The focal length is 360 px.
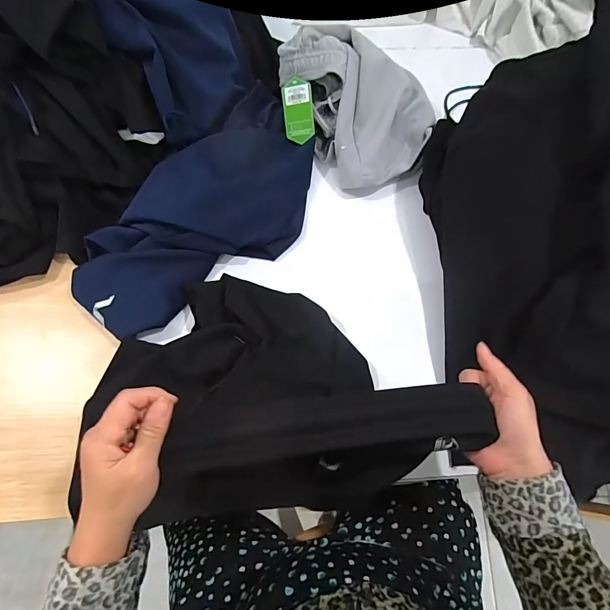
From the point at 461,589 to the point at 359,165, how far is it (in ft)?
1.922

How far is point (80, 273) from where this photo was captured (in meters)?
0.514

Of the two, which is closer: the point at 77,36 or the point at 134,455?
the point at 134,455

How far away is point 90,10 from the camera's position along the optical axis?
19.06 inches

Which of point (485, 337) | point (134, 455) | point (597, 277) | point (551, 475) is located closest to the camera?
point (134, 455)

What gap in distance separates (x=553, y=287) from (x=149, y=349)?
0.479 meters

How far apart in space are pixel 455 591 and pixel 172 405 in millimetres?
388

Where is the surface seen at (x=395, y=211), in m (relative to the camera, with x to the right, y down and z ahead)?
(0.149, -0.154, 0.592)

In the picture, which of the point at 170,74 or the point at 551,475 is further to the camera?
the point at 170,74

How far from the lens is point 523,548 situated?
313 millimetres

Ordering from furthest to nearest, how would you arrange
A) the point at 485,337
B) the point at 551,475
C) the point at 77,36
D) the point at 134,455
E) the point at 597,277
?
the point at 77,36, the point at 485,337, the point at 597,277, the point at 551,475, the point at 134,455

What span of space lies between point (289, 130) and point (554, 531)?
615 mm

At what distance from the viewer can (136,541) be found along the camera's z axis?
0.314 meters

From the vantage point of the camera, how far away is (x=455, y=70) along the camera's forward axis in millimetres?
772

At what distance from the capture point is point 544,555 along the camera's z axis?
0.303 m

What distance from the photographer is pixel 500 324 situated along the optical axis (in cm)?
41.2

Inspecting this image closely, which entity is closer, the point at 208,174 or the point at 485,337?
the point at 485,337

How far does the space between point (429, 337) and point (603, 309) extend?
193mm

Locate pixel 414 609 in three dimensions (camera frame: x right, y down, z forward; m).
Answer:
(0.104, 0.290, 0.342)

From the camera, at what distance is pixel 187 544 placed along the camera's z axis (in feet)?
1.653

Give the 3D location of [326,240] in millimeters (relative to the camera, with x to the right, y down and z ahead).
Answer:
(35, -103, 574)

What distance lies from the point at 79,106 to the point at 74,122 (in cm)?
2.5

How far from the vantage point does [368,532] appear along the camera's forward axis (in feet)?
1.508
